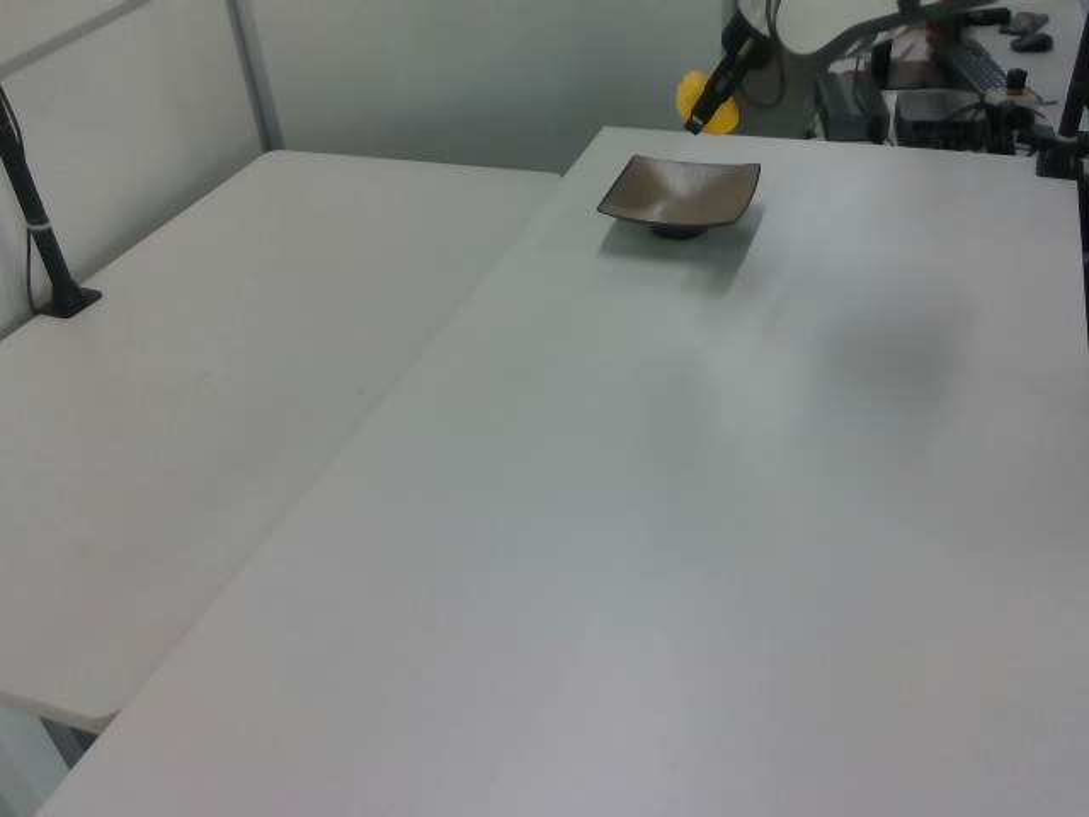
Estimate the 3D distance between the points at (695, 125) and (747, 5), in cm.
18.0
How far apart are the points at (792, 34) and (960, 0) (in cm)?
17.3
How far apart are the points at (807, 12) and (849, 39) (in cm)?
5.2
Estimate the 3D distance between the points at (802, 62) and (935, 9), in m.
0.152
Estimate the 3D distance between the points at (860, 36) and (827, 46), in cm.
3.5
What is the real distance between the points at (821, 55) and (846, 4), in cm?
5.8
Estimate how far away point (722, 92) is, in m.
1.286
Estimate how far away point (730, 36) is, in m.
1.272
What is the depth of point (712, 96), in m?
1.299
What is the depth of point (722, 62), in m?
1.312
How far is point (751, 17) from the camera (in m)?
1.229
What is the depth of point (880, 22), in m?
1.044
